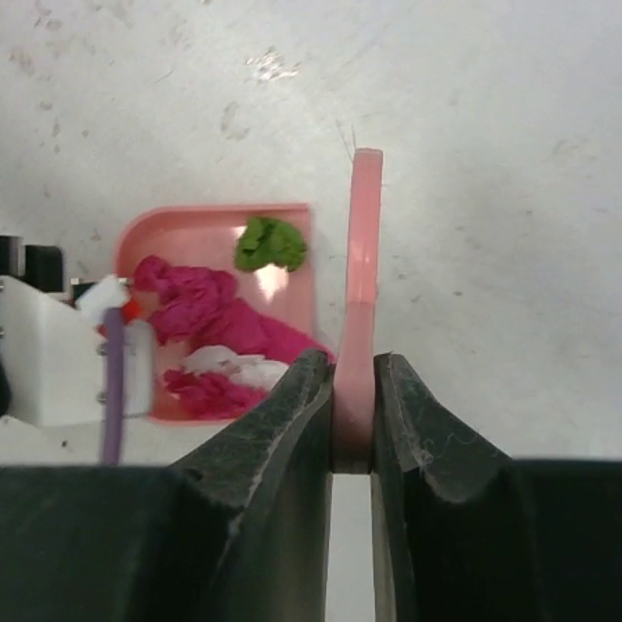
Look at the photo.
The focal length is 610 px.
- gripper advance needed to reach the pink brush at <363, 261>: 4.5 centimetres.
